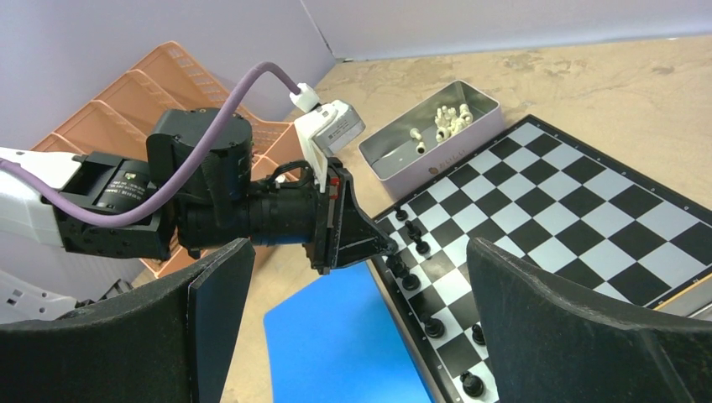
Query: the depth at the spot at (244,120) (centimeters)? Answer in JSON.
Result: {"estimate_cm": 27.0}
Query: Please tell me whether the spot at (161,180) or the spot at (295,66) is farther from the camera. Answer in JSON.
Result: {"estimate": "spot at (295,66)"}
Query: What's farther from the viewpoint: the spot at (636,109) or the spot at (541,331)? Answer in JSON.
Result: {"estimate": "spot at (636,109)"}
